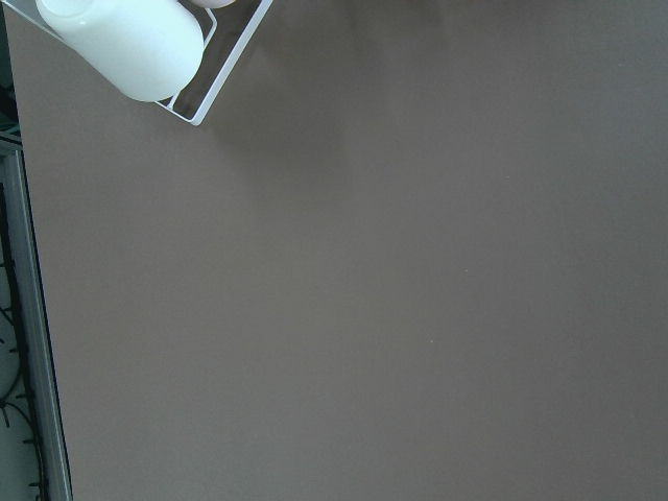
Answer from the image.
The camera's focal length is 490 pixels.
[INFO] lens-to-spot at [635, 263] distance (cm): 37.8
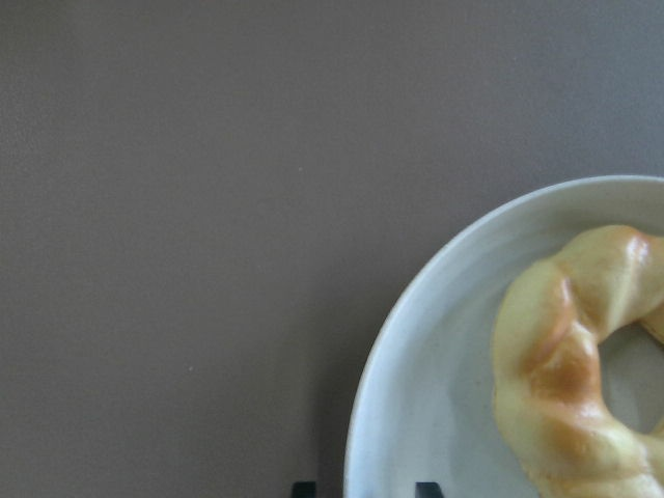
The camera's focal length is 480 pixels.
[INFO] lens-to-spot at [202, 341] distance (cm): 17.0
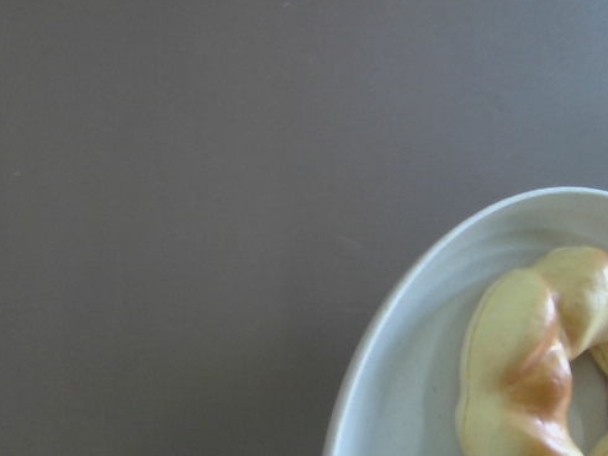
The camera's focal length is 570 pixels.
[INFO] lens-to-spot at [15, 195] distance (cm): 18.2
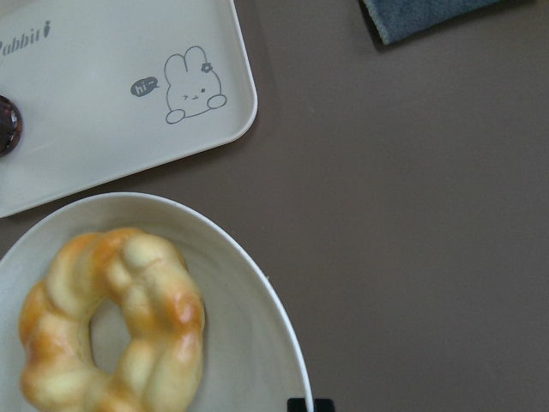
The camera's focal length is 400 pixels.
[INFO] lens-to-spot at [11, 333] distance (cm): 21.3
